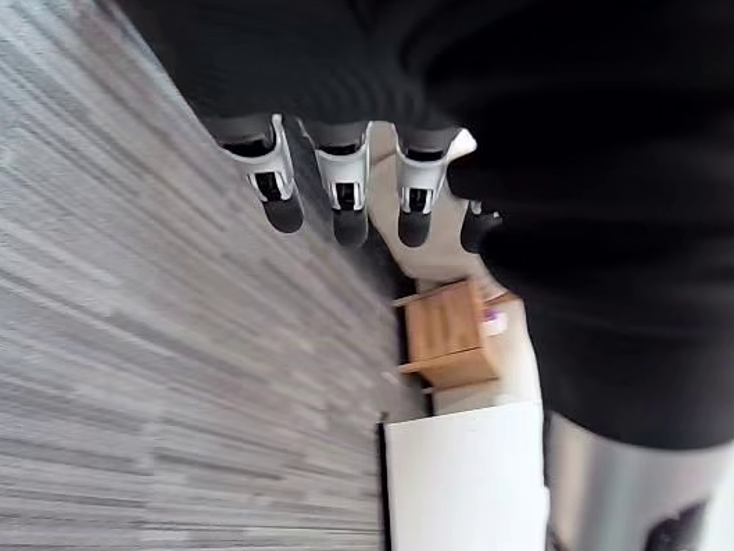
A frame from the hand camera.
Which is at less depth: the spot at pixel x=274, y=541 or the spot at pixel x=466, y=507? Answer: the spot at pixel x=274, y=541
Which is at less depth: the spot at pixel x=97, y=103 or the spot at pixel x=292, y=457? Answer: the spot at pixel x=97, y=103
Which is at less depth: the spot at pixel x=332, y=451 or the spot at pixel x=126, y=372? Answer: the spot at pixel x=126, y=372
